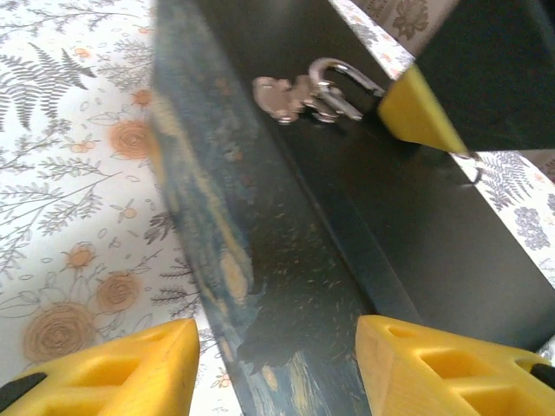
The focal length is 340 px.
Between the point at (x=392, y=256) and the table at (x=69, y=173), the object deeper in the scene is the table at (x=69, y=173).
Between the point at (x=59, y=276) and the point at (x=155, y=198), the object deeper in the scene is the point at (x=155, y=198).
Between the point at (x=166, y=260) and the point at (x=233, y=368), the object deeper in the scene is the point at (x=166, y=260).
